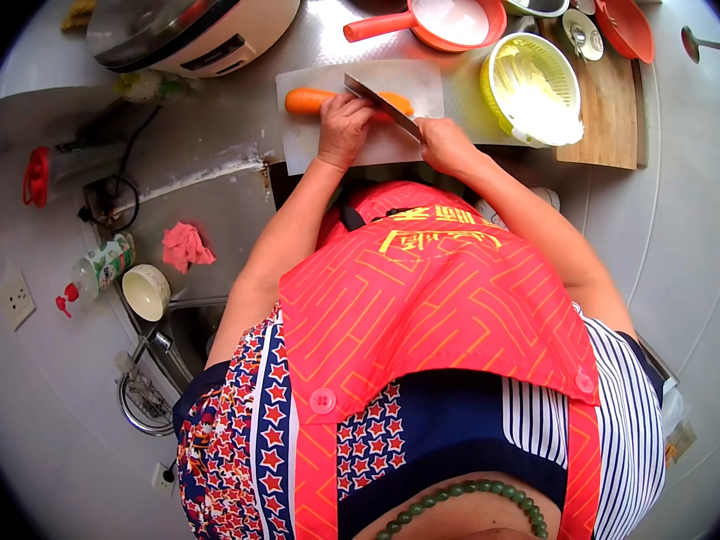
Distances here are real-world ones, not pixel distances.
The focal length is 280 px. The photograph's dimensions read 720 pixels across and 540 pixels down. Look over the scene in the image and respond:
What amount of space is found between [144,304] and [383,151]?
2.186ft

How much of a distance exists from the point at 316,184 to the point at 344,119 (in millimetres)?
103

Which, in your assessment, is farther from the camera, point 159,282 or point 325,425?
point 159,282

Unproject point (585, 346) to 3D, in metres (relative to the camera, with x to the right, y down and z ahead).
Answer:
(0.163, 0.057, 0.147)

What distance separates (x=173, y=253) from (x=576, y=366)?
70.0cm

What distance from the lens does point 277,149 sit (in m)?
0.462

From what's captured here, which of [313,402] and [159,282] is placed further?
[159,282]

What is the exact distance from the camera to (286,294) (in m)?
0.215

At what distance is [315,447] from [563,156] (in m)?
0.663

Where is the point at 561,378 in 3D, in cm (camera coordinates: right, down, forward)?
(10.8, 6.0, 11.2)

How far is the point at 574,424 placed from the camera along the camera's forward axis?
4.39 inches

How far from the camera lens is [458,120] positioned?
1.465ft

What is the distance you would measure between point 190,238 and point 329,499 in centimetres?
54.4

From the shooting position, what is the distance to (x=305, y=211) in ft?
1.207

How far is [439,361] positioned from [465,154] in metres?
0.303

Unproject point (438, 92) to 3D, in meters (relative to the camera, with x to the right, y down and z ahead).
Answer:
(0.136, -0.319, 0.408)

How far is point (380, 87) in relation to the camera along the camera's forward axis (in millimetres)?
410

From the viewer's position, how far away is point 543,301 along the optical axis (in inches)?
6.27

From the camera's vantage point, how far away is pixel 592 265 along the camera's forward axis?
0.792 ft

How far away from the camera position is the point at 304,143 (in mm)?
450
